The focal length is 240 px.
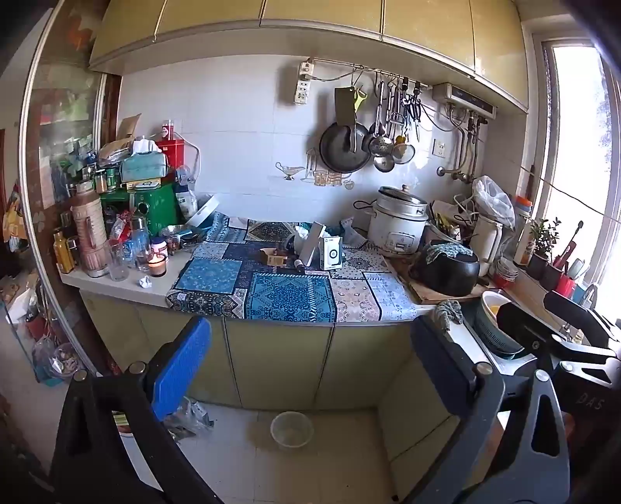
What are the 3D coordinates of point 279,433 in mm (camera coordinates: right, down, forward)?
(-139, 799, 812)

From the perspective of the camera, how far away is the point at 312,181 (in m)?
1.049

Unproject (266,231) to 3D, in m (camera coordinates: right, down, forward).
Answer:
(-0.209, -0.088, 1.089)

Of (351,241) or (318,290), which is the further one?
(351,241)

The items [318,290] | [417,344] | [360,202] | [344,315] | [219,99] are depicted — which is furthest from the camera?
[360,202]

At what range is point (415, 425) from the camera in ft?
2.059

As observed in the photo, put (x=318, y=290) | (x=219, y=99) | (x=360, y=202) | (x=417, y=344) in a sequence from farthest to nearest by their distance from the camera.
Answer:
(x=360, y=202) → (x=219, y=99) → (x=318, y=290) → (x=417, y=344)

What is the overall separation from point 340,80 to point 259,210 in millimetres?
707

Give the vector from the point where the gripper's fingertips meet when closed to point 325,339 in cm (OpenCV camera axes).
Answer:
(4.5, 24.8, 59.2)

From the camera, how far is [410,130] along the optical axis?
0.888 meters

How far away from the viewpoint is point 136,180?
726mm

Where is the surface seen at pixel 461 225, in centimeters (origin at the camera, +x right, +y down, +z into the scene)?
(70.1, -11.7, 95.8)

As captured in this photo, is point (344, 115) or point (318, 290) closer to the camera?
point (318, 290)

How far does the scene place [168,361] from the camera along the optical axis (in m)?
0.074

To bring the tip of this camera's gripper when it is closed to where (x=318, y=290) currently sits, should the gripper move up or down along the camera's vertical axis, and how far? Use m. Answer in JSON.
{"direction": "down", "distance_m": 0.088}

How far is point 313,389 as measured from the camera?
2.832 feet

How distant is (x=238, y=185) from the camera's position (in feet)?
3.361

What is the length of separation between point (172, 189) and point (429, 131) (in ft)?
3.939

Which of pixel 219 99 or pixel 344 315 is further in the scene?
pixel 219 99

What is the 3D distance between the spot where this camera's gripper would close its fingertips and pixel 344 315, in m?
0.547

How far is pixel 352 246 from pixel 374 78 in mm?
776

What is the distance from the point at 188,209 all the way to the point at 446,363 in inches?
39.48

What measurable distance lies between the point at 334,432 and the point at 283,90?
61.47 inches

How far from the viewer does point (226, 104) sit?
2.810 ft

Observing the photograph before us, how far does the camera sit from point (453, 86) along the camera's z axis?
73.8 centimetres

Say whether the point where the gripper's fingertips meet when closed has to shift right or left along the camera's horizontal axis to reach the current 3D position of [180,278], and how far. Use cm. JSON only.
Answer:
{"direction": "left", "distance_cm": 41.8}

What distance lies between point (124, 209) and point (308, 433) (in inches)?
46.05
